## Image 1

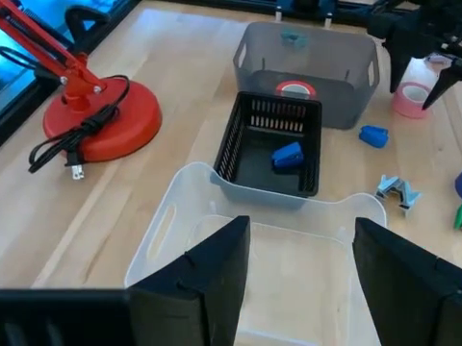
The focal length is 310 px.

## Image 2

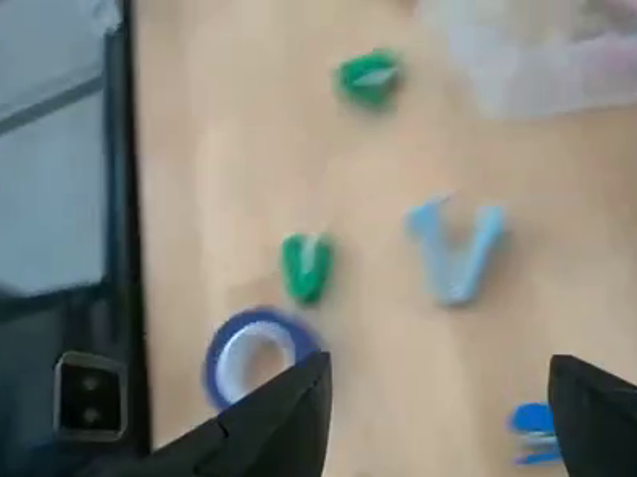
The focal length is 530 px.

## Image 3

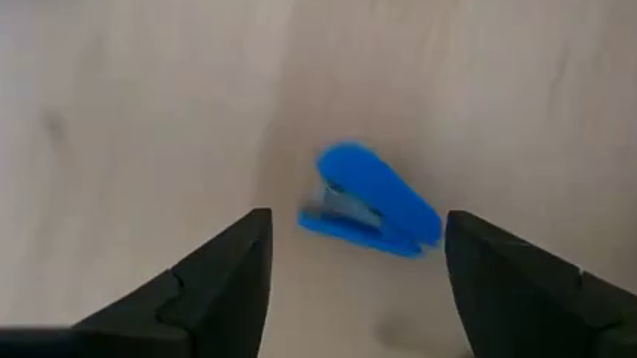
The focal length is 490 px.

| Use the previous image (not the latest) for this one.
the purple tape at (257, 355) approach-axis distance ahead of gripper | 172 millimetres |
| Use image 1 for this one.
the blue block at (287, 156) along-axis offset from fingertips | 283 millimetres |
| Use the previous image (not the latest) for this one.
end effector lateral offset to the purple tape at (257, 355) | left: 90 millimetres |
